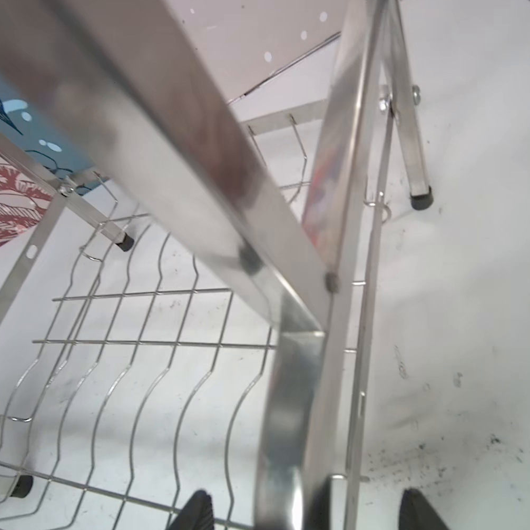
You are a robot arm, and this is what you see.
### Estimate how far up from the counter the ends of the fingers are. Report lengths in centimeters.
11.8

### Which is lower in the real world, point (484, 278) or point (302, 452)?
point (484, 278)

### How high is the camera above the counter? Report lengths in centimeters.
21.7

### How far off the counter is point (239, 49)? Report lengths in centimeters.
2.6

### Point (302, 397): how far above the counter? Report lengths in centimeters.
14.0

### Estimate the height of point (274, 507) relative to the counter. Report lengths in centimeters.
13.9

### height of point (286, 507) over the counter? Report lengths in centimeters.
13.9

